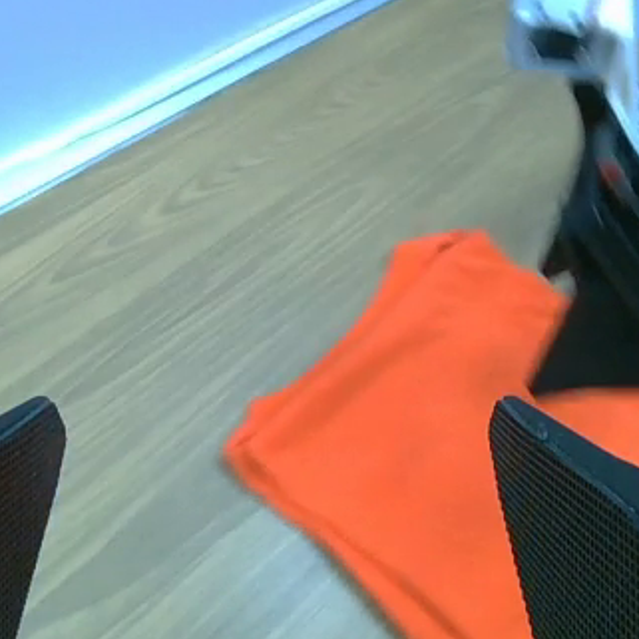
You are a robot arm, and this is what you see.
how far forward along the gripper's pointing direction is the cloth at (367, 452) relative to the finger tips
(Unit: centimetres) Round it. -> approx. 16 cm
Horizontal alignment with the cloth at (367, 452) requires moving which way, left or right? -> right
